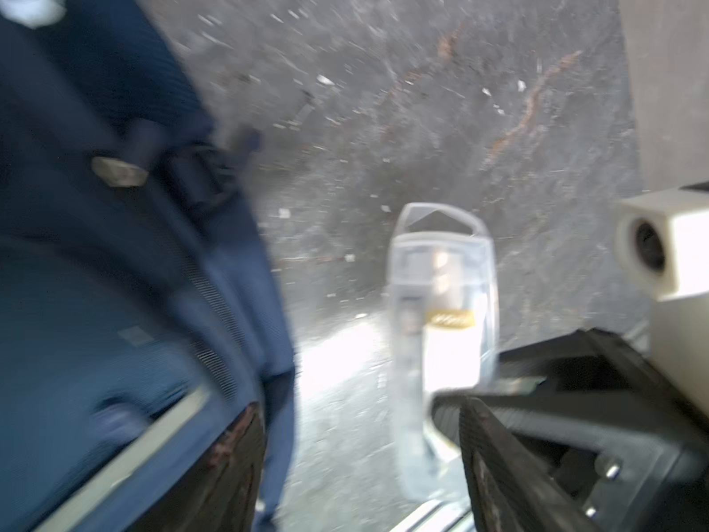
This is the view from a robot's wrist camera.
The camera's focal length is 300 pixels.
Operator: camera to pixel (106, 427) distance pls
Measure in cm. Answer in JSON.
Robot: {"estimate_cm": 13.5}
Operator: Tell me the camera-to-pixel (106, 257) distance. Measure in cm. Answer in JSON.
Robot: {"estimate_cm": 14.0}
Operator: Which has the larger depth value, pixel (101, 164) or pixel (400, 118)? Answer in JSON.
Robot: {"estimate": "pixel (400, 118)"}
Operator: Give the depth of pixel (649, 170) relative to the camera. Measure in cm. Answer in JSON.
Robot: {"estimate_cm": 37.4}
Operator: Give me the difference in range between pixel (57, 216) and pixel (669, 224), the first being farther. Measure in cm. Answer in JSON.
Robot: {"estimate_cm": 4.3}
